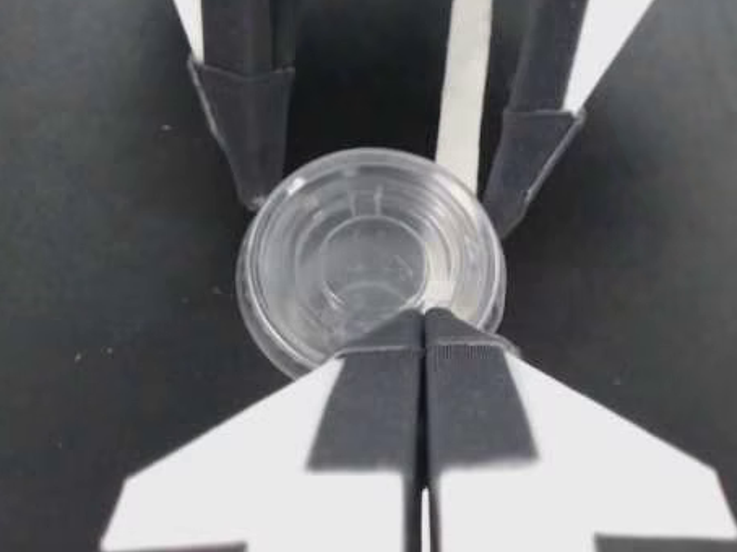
Q1. Find the distance between the point at (185,319) and the camera. Report lengths in cm. Format: JSON
A1. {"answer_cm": 20.0}

Q2. depth from camera for the point at (81,301)
Report lengths in cm. Format: JSON
A2. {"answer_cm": 20.0}

Q3. Estimate depth: the point at (195,163). Report lengths in cm. Format: JSON
A3. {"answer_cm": 21.1}

Q4. What distance separates the point at (104,348) from the camera in cm? Format: JSON
A4. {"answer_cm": 19.7}

Q5. Less than 10 centimetres between the lens and the point at (158,153)? Format: JSON
A5. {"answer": false}

Q6. What's the camera depth reading for the point at (703,171) in cm? Format: JSON
A6. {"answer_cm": 21.4}

Q7. What's the depth to the point at (202,197) in cm? Format: JSON
A7. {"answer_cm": 20.9}

